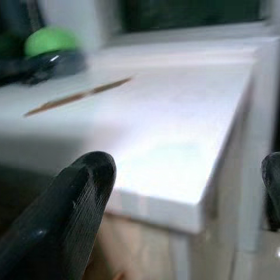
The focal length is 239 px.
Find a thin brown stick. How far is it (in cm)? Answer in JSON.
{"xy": [78, 97], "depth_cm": 50.0}
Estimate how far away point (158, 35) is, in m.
0.844
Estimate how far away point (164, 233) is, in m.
0.228
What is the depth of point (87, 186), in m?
0.076
